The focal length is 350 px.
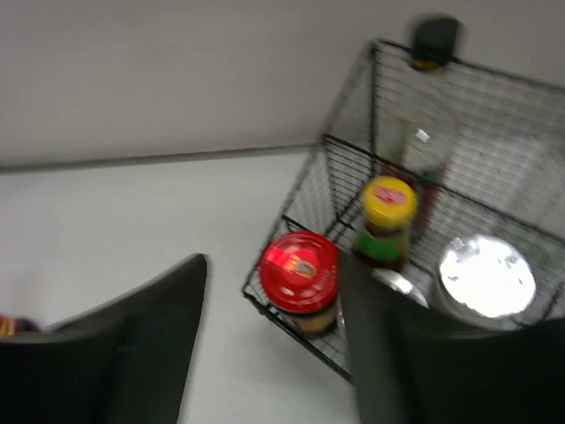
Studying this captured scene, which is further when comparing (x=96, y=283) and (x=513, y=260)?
(x=96, y=283)

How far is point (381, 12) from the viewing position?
393mm

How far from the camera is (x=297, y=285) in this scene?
10.20 inches

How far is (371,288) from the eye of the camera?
0.10 m

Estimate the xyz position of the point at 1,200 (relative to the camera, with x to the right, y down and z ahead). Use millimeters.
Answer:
(-520, -25, 633)

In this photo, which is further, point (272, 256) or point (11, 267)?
point (11, 267)

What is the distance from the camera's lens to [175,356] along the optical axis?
0.322 feet

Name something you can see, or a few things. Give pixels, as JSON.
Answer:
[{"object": "black wire basket", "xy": [350, 115]}]

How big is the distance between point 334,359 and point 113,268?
0.34 metres

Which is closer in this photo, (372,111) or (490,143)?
(372,111)

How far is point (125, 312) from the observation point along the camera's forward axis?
0.279 ft

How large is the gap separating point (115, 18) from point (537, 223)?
57.4 cm

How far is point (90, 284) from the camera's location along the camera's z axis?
0.50 m

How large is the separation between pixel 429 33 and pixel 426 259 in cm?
28.5

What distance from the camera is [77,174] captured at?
2.067 feet

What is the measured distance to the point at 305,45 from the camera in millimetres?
433

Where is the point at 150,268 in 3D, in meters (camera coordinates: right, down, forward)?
(-0.191, 0.078, 0.496)

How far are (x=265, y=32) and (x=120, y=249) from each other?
0.37 meters
